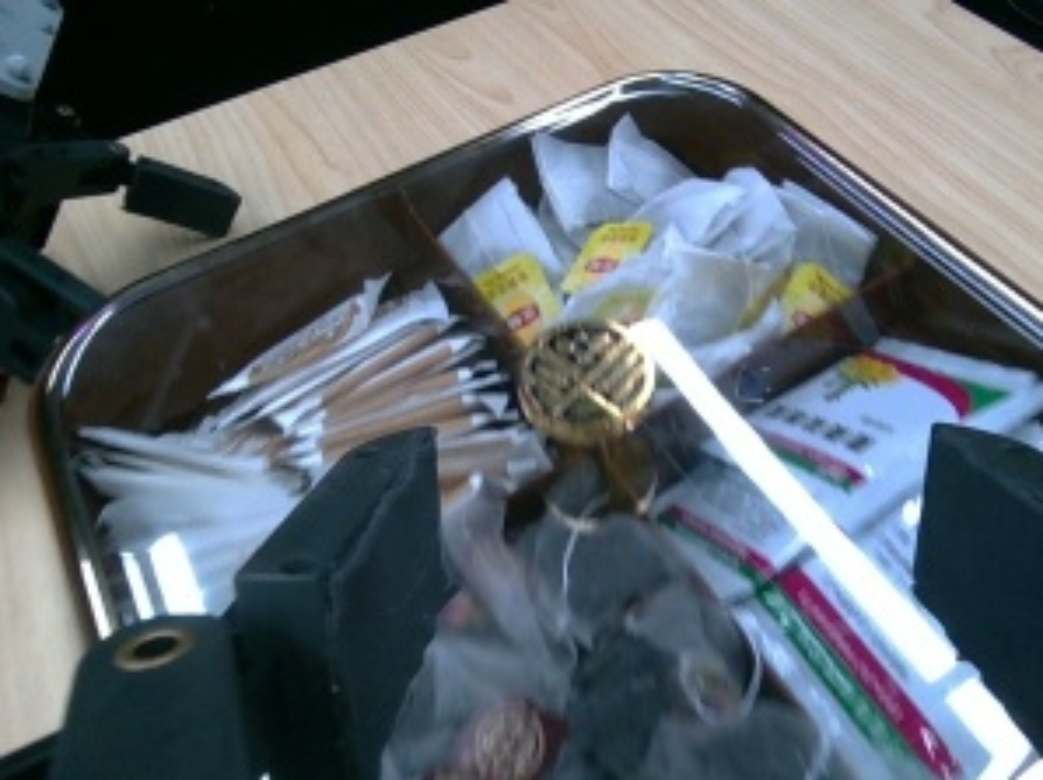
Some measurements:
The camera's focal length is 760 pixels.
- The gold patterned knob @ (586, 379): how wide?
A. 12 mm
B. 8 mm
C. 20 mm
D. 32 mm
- D. 32 mm
